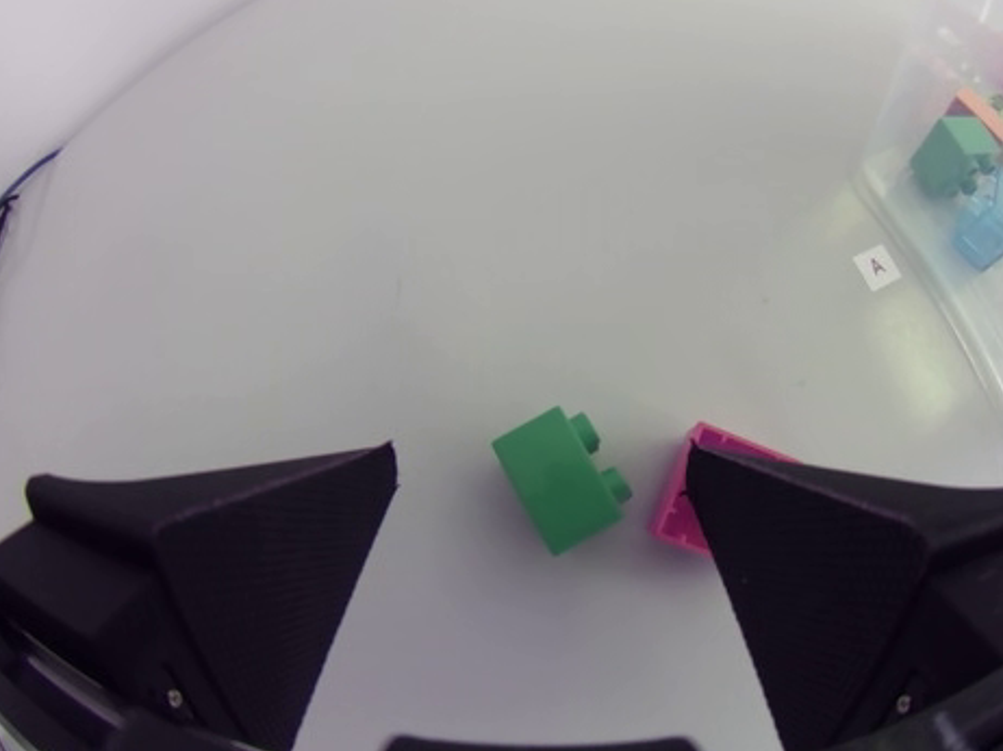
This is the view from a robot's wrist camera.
the green brick seen at 561,480 length estimate:
3.3 cm
the green brick seen at 561,480 est. width:
2.0 cm
the green brick seen at 561,480 distance from viewpoint:
11.6 cm
